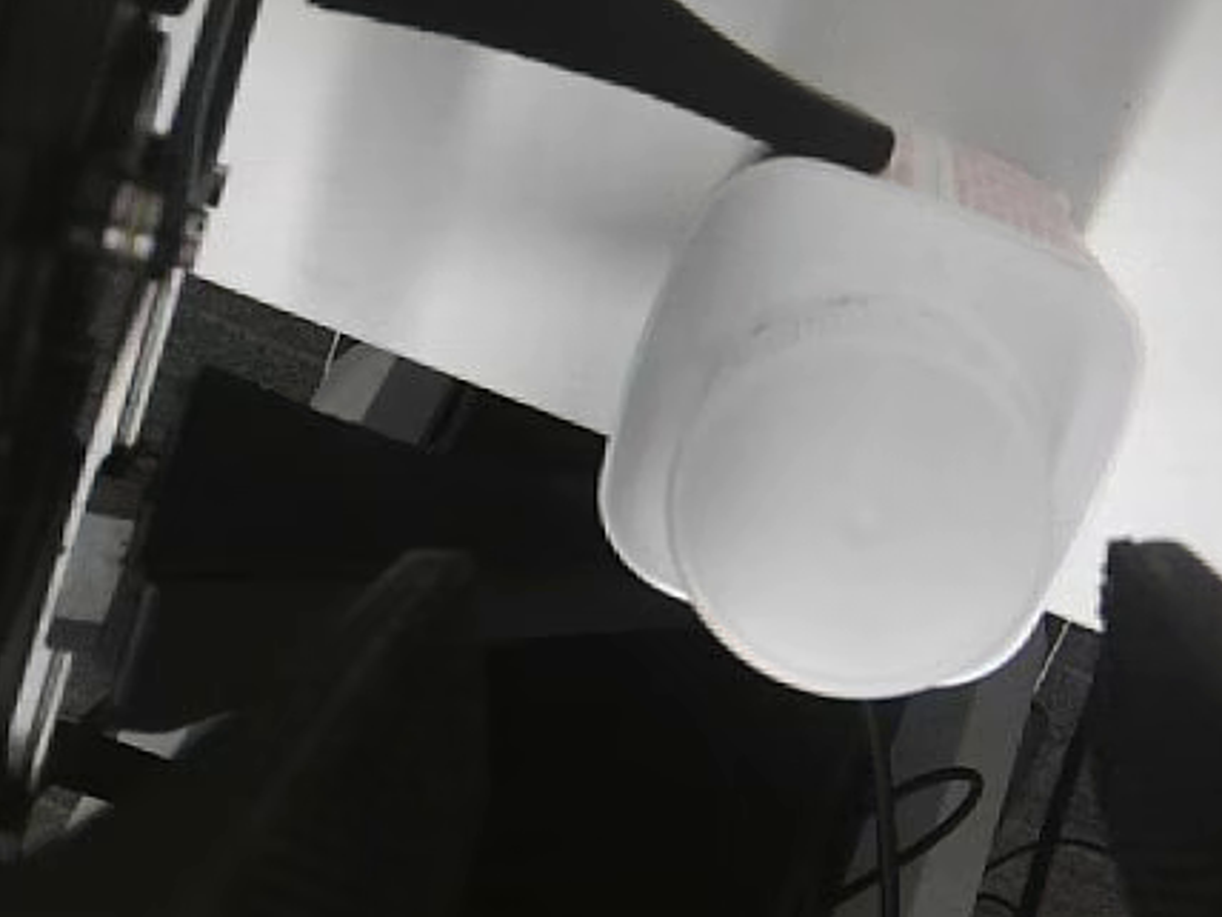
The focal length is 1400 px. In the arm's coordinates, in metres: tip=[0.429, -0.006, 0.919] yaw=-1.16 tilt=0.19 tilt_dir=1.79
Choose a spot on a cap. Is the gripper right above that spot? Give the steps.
Cap: pixel (869, 478)
Where the gripper would land: (828, 529)
Gap right in the image ≈ 0.003 m
Gap up in the image ≈ 0.005 m
Image right, in the arm's axes = (cos(yaw), sin(yaw)) = (cos(-1.16), sin(-1.16)) = (0.399, -0.917)
Image up, in the arm's axes = (-sin(yaw), cos(yaw)) = (0.917, 0.399)
Move = gap right * image right + gap up * image up = 0.003 * (0.399, -0.917) + 0.005 * (0.917, 0.399) = (0.006, -0.001) m
Target = tip + move = (0.429, -0.006) + (0.006, -0.001) = (0.435, -0.007) m
Distance to move = sqrt(0.006^2 + (-0.001)^2) = 0.006 m
Lined up (within 0.02 m)? 0.006 < 0.02, so yes
